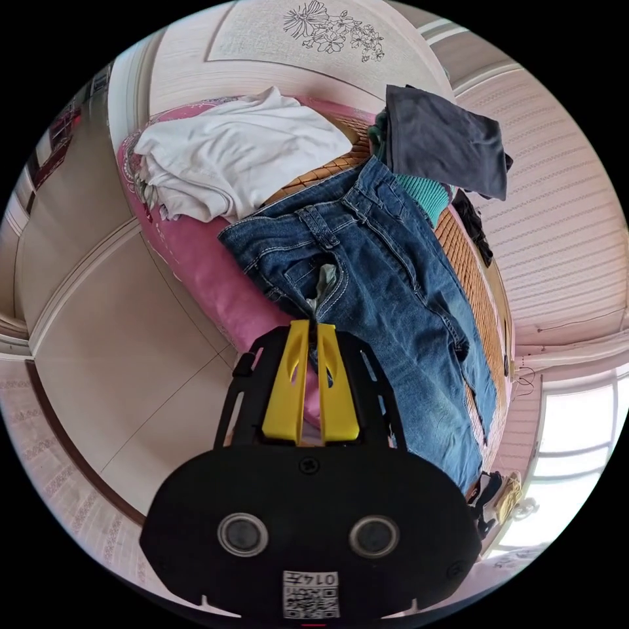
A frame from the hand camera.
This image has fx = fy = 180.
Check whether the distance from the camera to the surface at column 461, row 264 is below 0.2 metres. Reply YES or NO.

NO

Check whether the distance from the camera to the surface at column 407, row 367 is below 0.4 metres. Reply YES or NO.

YES

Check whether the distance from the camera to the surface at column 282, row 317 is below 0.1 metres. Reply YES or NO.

NO

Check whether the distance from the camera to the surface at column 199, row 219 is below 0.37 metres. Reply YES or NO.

YES

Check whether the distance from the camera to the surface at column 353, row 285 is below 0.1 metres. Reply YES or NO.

NO

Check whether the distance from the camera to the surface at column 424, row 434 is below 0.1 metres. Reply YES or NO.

NO

